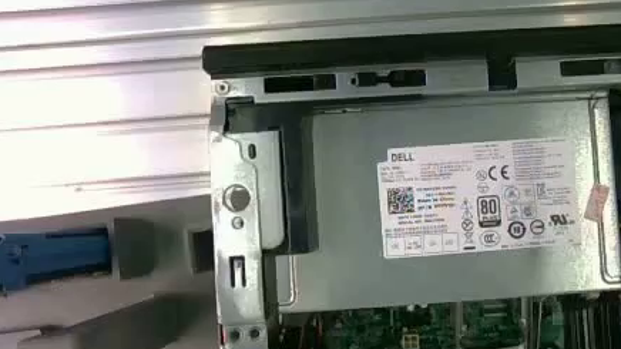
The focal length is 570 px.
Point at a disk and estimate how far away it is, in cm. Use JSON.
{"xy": [19, 262], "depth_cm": 24.7}
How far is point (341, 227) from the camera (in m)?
0.219
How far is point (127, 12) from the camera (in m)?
0.383
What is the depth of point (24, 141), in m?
0.378
